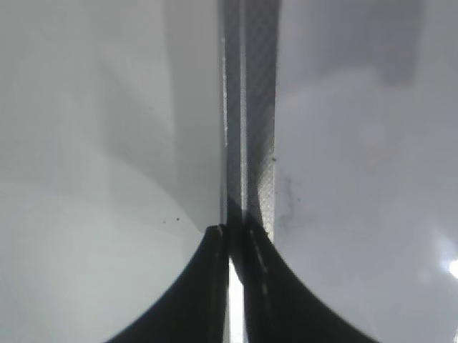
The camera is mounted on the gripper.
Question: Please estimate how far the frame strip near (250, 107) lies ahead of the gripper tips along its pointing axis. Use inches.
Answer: 0.4 inches.

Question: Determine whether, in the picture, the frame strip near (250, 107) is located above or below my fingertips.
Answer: Above.

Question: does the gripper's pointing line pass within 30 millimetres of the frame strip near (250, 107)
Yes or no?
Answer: No.

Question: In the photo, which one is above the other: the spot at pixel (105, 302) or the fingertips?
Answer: The fingertips.

